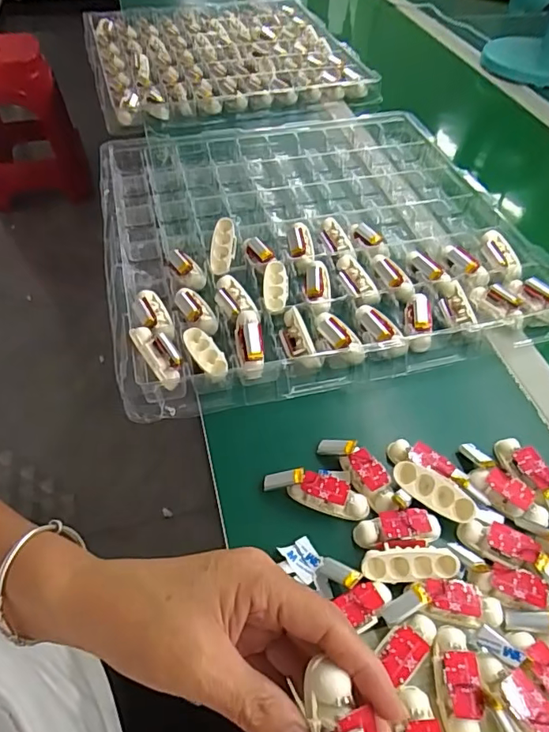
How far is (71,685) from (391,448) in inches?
12.77

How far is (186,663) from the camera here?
0.201m

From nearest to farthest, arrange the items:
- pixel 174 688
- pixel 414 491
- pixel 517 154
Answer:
pixel 174 688 → pixel 414 491 → pixel 517 154

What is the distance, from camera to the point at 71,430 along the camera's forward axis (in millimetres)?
1310

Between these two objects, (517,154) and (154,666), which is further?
(517,154)

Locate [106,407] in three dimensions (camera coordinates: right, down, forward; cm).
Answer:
(-43.8, 10.9, 130.7)

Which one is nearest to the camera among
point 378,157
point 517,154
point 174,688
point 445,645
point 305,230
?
point 174,688

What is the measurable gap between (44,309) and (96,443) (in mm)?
595

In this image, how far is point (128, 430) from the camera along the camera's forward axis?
125.8cm

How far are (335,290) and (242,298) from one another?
102mm

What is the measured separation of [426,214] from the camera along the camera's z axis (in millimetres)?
642

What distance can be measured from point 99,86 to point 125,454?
80.2cm

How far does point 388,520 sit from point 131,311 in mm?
312

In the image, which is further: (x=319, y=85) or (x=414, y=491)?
(x=319, y=85)

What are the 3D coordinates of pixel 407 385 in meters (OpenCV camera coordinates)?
(0.127, 0.020, 0.482)

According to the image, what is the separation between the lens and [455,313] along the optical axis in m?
0.514

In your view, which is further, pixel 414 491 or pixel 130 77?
pixel 130 77

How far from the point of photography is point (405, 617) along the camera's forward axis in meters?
0.329

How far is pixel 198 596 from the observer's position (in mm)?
216

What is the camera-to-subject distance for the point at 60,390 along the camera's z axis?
4.750ft

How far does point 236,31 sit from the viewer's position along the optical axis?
104.5 centimetres

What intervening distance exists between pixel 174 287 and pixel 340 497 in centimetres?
28.3

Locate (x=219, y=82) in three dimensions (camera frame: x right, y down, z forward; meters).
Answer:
(-0.093, -0.480, 0.871)
